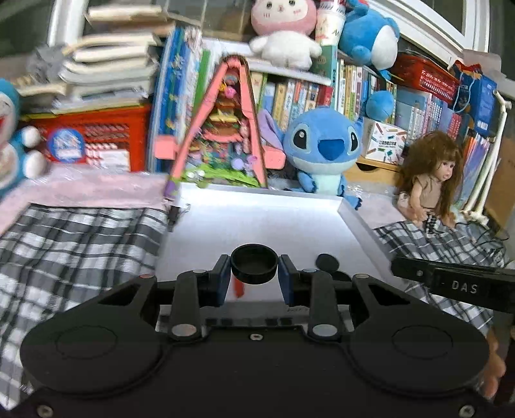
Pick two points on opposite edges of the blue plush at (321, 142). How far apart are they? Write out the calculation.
Actual size ≈ 16.2 cm
Endpoints: (321, 106), (321, 194)
Size in the image = 194 - 106 = 88 px
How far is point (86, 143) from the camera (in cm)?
39.3
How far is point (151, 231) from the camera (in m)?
0.30
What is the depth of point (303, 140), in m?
0.40
